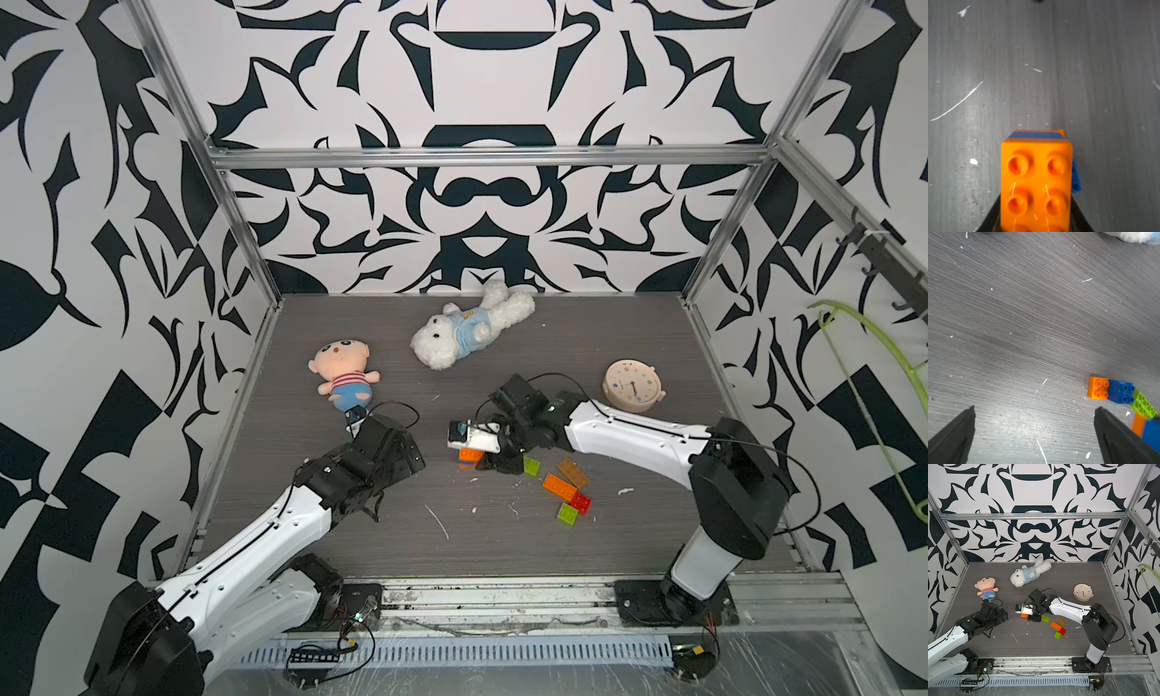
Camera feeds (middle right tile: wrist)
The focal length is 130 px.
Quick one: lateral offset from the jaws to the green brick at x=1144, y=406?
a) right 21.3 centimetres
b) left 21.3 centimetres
a
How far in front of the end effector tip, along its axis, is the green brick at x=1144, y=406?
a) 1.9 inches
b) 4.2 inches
b
